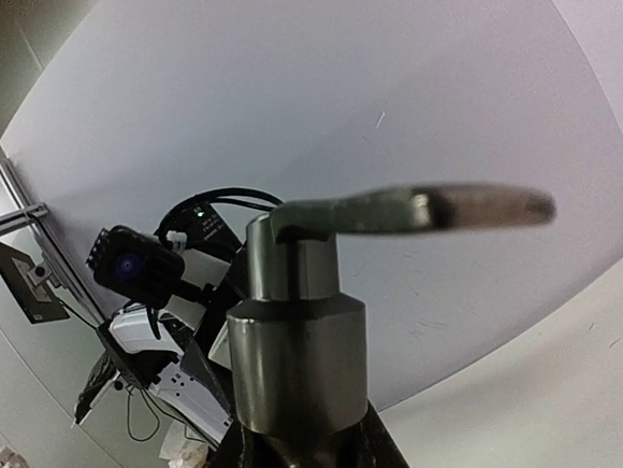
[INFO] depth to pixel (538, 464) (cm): 35.3
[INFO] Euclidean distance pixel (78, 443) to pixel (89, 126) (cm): 175.3
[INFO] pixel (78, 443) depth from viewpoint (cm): 146.0
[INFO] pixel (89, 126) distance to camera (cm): 60.0
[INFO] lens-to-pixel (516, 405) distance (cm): 46.7
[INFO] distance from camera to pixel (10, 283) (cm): 52.6
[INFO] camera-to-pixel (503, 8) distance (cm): 46.0
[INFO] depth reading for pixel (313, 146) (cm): 56.6
